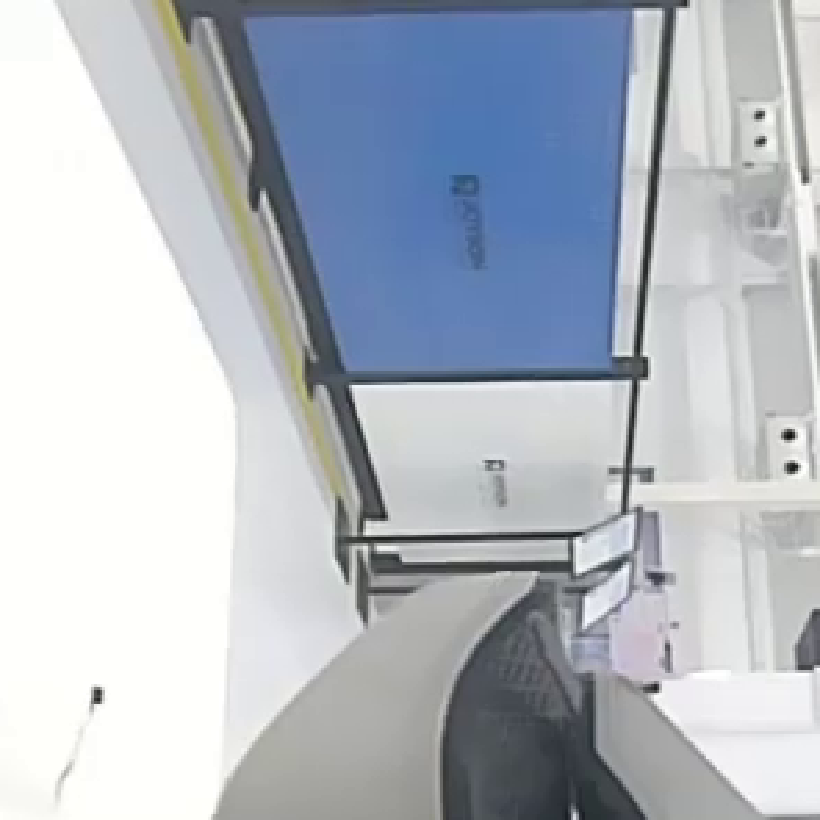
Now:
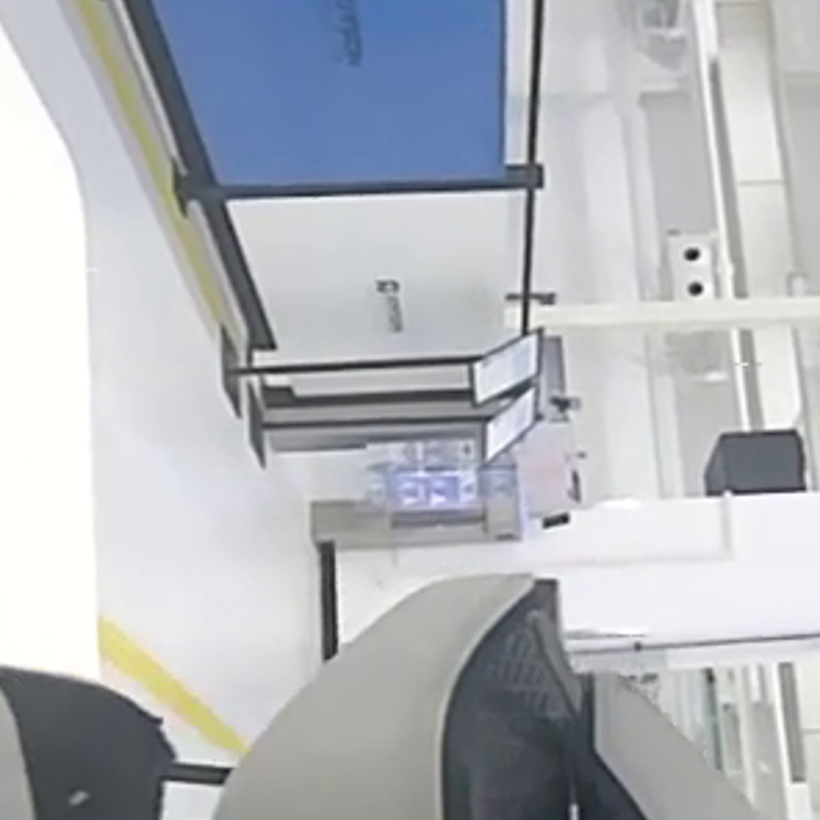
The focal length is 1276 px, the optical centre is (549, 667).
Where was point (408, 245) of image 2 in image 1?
[517, 427]
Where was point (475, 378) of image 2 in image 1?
[574, 551]
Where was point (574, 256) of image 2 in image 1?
[674, 437]
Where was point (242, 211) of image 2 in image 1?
[364, 395]
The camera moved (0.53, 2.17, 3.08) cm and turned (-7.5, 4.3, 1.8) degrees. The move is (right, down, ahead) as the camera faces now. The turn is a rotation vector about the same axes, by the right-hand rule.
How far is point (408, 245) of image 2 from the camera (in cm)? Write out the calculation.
Match in image 1: (517, 427)
Lens distortion: small
With the camera's turn undone = (517, 427) rotated by (7.5, -4.3, -1.8) degrees = (407, 250)
Parallax in y = 250 - 245 = 5 px, too small to triangulate
Depth by eye ~ 383.3 cm
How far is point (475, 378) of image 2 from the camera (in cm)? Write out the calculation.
Match in image 1: (574, 551)
Lens distortion: small
With the camera's turn undone = (574, 551) rotated by (7.5, -4.3, -1.8) degrees = (471, 380)
Parallax in x = 471 - 475 = -4 px, too small to triangulate
Depth by eye ~ 417.5 cm
